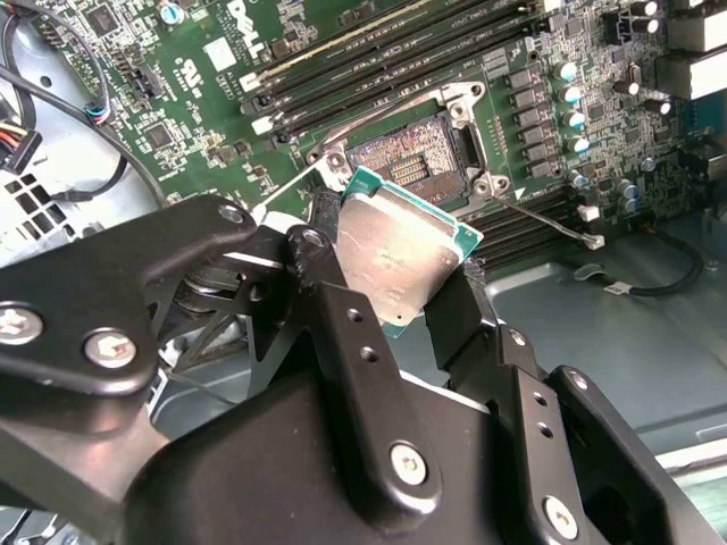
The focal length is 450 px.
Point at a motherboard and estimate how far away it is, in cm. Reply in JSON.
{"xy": [528, 102], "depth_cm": 23.6}
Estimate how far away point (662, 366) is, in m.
0.20
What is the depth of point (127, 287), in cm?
7.2
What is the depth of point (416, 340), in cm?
28.0
